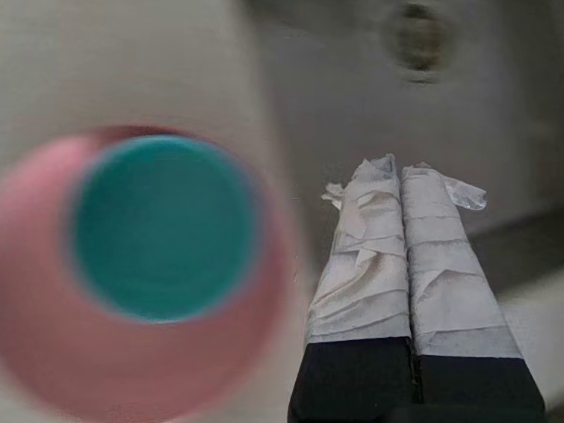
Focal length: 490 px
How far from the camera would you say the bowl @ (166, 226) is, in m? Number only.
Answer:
0.326
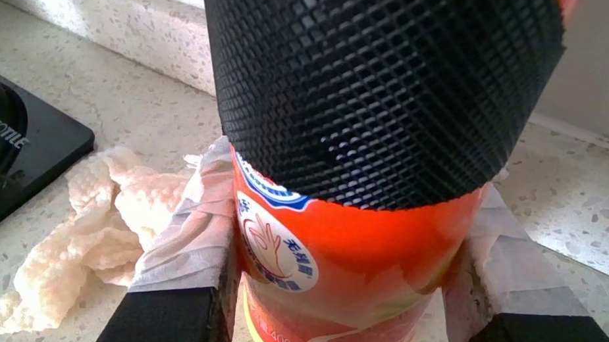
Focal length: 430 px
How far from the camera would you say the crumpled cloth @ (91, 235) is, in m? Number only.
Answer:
0.128
